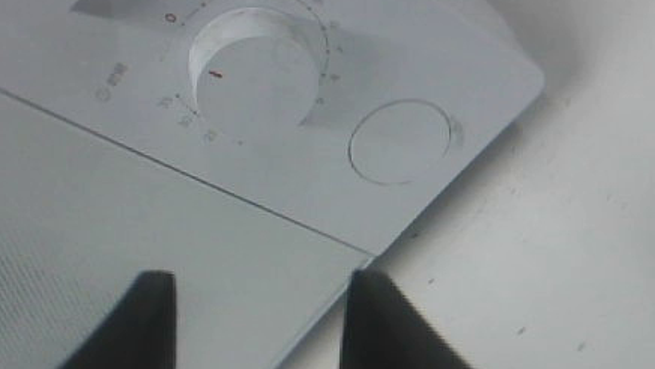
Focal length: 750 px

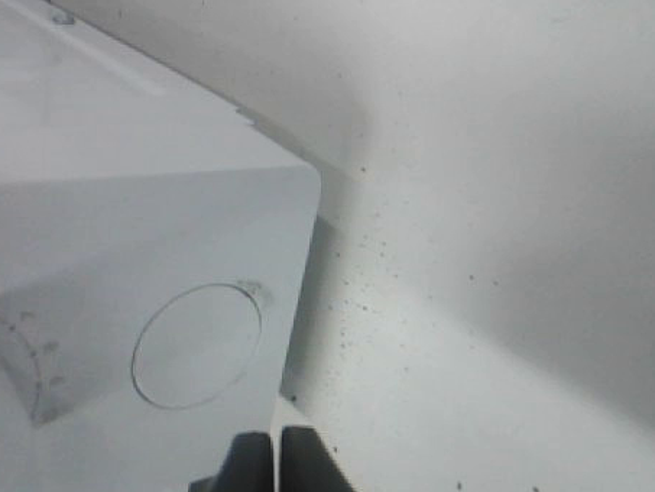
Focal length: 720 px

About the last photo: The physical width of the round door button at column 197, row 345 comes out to 1.3 inches.
